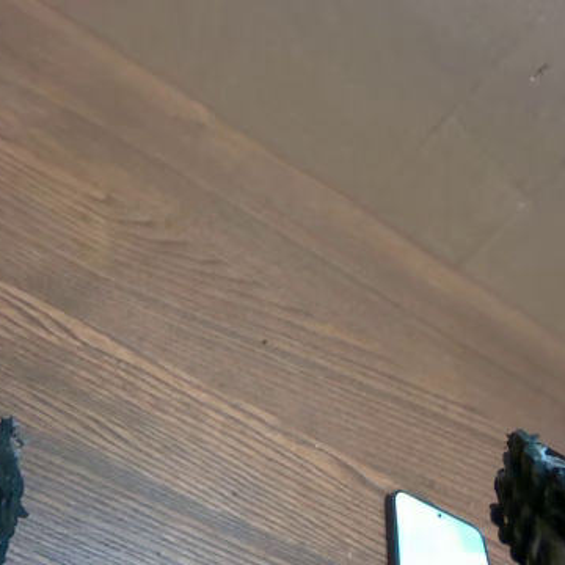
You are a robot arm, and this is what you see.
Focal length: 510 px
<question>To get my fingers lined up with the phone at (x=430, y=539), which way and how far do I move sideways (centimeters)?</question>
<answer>10.1 cm right.</answer>
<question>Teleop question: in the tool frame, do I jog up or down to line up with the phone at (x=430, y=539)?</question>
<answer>Down.</answer>
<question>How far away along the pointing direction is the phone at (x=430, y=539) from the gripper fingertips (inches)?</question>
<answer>Around 5.5 in.</answer>
